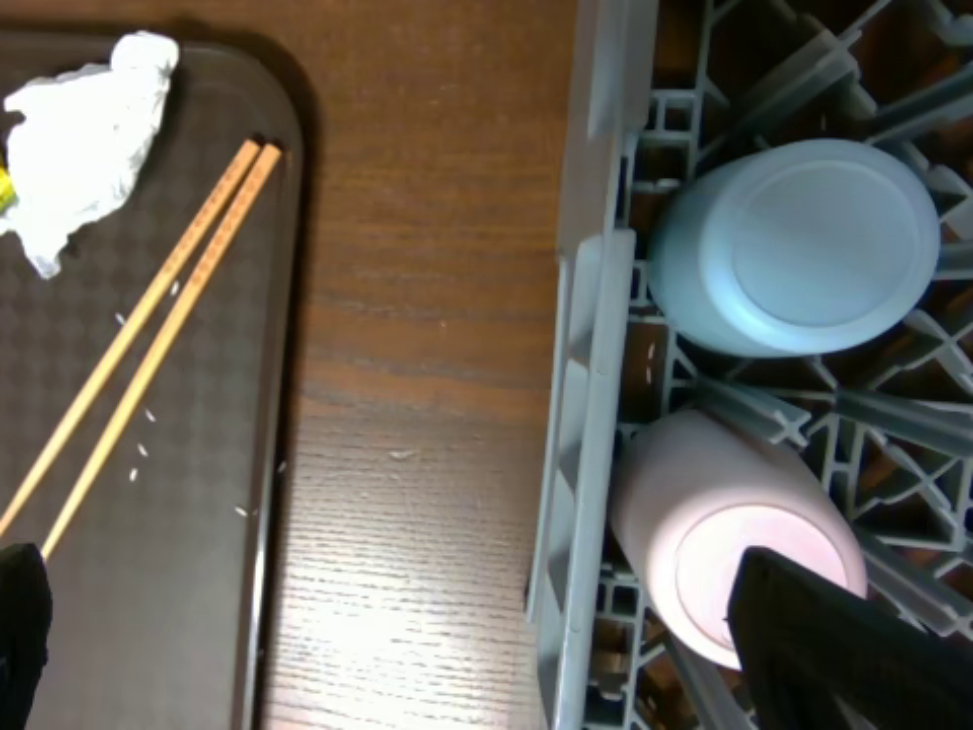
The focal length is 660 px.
(1) In this image, is the light blue cup less than 200 millimetres from the tips of the fingers? (yes/no)
Solution: yes
